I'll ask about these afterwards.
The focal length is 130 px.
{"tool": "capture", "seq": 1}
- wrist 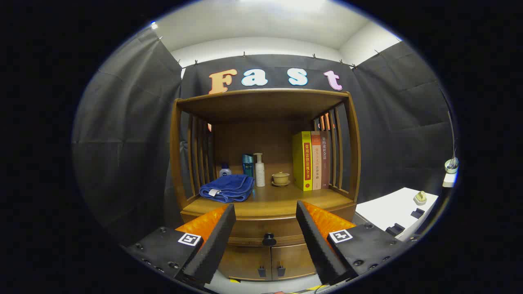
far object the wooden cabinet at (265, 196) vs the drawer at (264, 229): The wooden cabinet
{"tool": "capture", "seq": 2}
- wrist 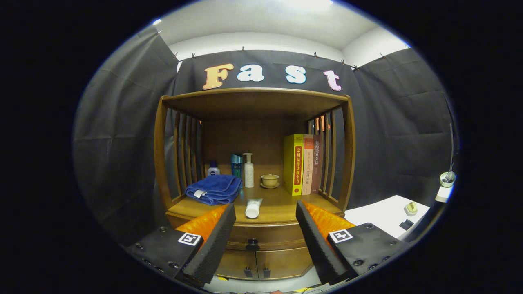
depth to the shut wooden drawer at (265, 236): 13 inches
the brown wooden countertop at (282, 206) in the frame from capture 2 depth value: 18 inches
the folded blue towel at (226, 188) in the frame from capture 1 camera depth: 19 inches
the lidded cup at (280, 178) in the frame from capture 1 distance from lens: 27 inches
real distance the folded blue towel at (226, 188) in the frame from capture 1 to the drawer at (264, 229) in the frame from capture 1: 9 inches
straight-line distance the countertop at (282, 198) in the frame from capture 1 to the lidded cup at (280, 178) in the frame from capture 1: 7 inches
